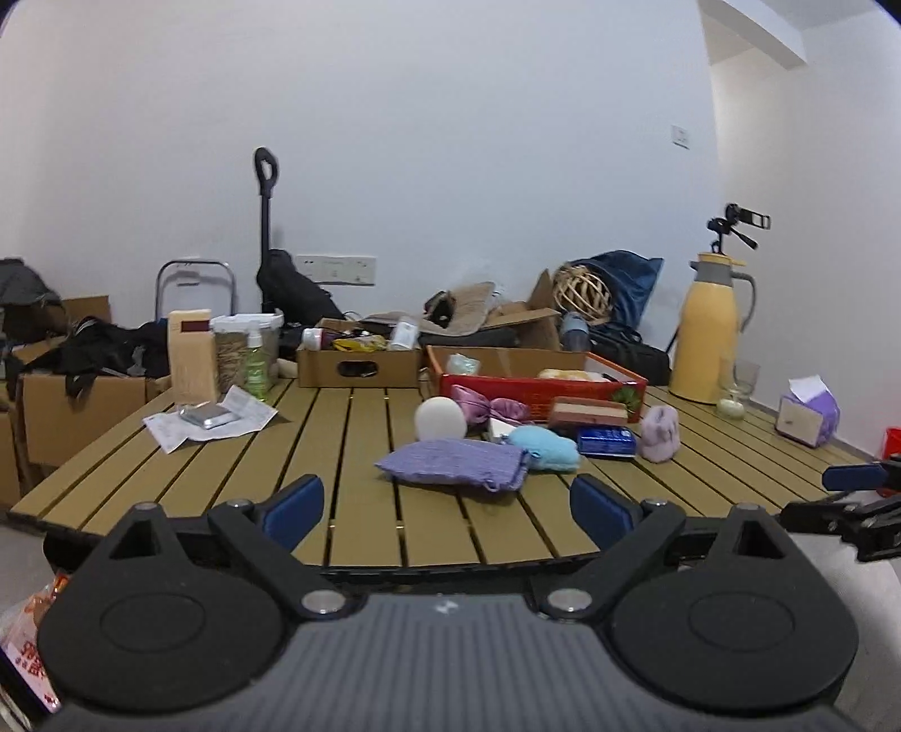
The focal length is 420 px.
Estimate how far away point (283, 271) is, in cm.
100.0
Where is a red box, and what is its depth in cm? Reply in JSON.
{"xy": [511, 367], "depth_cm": 79.5}
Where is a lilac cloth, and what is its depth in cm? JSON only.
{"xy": [493, 466], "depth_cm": 38.3}
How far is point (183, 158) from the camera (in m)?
1.035
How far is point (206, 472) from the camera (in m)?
0.381
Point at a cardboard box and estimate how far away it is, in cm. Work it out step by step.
Location: (389, 369)
Edge pixels: (298, 367), (418, 369)
Size in the image = √((418 − 298)² + (369 − 367)²) = 120 px
Actual size ≈ 21.0 cm
Distance from the camera = focal length × actual size / size in the image = 420 × 21.0 / 120 = 73.5 cm
